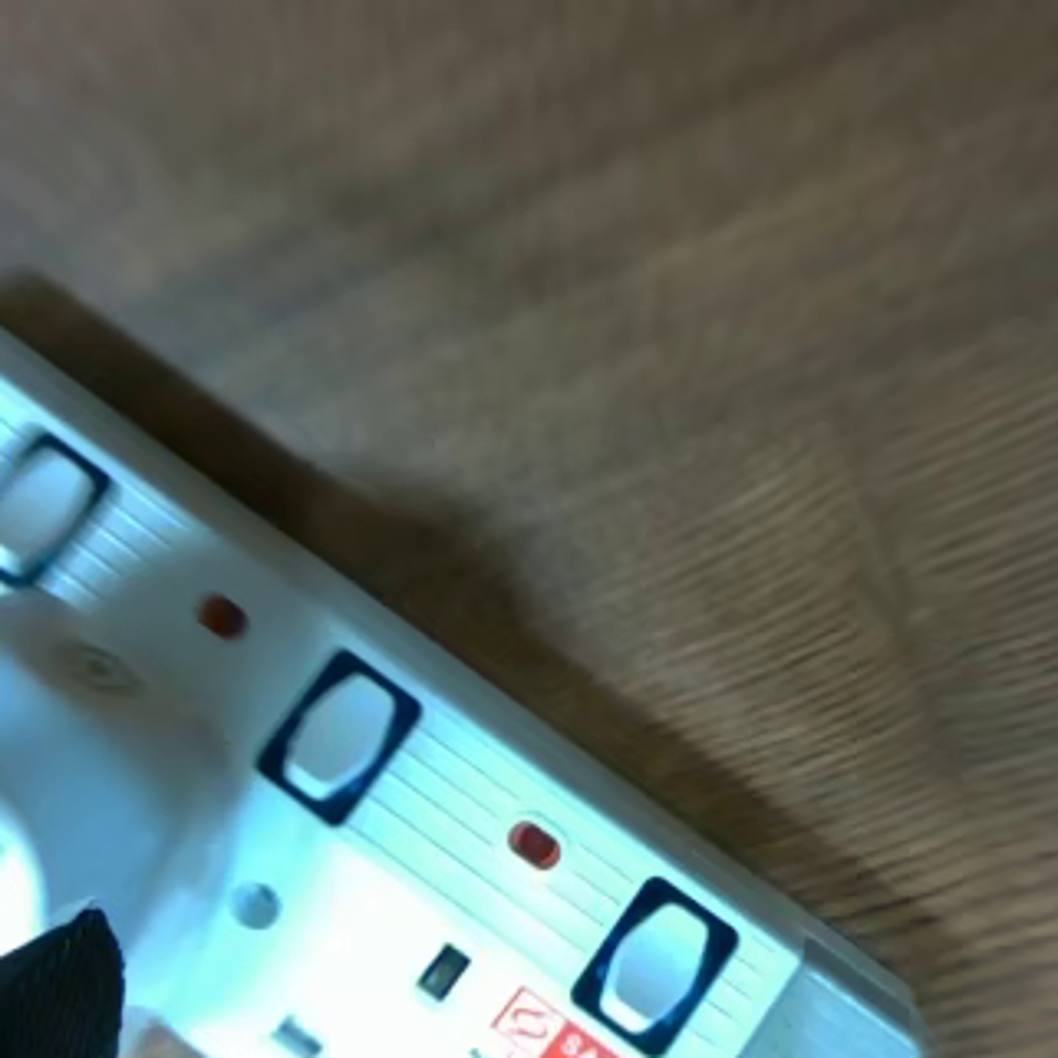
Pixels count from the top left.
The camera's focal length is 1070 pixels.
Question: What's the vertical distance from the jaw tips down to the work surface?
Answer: 68 mm

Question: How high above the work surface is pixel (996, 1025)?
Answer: 0 mm

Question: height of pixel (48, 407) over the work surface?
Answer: 16 mm

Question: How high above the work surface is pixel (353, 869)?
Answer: 24 mm

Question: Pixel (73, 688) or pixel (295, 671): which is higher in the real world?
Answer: pixel (73, 688)

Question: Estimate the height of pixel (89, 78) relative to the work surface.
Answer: 0 mm

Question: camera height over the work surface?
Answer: 156 mm

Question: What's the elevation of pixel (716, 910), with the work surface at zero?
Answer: 17 mm

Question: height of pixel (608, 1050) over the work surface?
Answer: 24 mm

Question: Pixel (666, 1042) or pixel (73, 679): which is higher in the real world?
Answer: pixel (73, 679)

